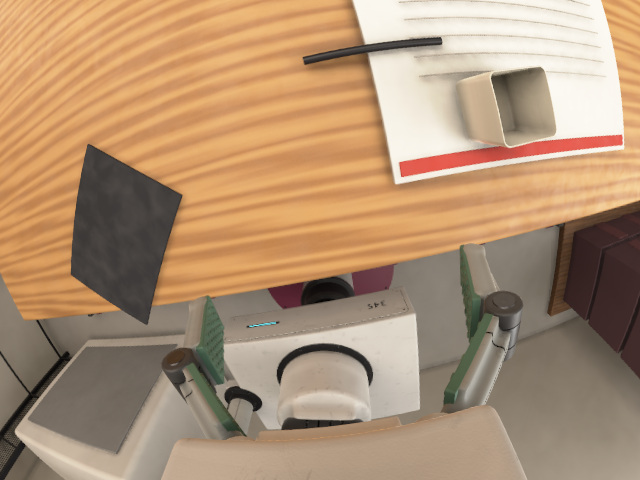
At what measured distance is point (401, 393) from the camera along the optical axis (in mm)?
561

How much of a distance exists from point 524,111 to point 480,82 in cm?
10.9

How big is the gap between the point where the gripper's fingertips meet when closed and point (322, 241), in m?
0.289

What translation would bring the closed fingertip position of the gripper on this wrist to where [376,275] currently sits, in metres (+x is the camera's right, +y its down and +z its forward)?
(0.194, 0.099, 0.879)

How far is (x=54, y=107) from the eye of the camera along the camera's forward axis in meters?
0.357

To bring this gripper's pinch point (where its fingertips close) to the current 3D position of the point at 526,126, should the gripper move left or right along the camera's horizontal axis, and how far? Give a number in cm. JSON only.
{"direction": "right", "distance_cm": 28.3}

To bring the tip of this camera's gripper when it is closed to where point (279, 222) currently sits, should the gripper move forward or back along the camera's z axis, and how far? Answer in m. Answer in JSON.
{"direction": "forward", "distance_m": 0.279}

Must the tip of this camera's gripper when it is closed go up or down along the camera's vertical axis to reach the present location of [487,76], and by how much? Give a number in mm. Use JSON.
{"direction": "up", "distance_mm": 207}

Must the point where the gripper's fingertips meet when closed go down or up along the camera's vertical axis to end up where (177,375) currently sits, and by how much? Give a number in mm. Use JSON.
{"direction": "down", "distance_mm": 27}

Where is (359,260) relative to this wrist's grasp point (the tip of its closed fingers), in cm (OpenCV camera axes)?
(5.3, 0.4, 29.8)

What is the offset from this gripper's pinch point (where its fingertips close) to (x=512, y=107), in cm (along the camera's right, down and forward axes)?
(27.5, -22.2, 18.3)

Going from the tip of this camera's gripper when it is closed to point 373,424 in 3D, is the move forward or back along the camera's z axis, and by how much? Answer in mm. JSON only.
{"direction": "back", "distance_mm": 98}

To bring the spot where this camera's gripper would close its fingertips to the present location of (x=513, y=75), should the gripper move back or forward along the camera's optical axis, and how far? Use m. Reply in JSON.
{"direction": "forward", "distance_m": 0.145}

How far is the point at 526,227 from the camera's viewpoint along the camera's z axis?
425mm

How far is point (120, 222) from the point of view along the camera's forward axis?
43.4 centimetres

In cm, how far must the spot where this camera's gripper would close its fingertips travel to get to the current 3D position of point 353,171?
28.0

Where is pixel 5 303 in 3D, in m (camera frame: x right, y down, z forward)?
(-2.330, 0.470, 1.243)

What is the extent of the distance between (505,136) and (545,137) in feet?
0.224

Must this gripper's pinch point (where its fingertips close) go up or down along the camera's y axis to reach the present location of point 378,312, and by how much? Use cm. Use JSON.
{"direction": "down", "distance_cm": 10.2}

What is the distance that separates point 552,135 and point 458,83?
0.142 meters
